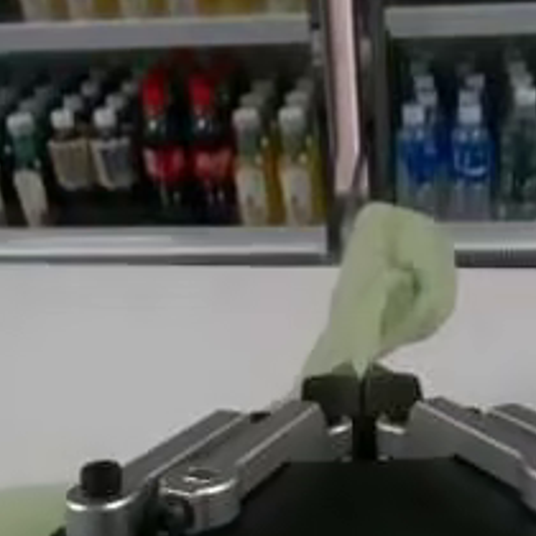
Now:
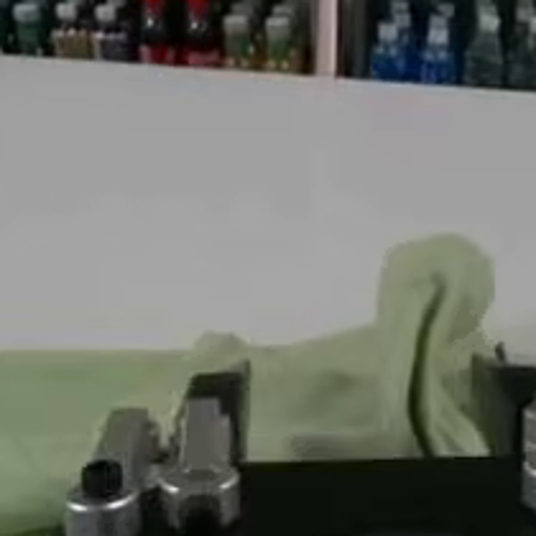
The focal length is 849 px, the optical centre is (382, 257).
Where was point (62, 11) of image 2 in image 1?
[58, 120]
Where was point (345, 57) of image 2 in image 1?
[369, 146]
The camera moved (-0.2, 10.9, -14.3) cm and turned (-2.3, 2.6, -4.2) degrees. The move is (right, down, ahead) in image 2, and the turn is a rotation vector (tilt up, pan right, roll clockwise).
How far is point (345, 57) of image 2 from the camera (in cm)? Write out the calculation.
Match in image 1: (369, 146)
Lens distortion: small
Corrected for the turn = (369, 146) rotated by (2.3, -2.6, 4.2) degrees = (340, 109)
Shift in y = 109 - 57 = 52 px
Pixels from centre = 109 - 257 = -148 px
Depth = (focal length * move down - pixels from centre * move ahead) / shift = (849 * 10.9 - (-148) * (-14.3)) / 52 = (9254.1 - 2116.4) / 52 = 7137.7 / 52 = 137.3 cm
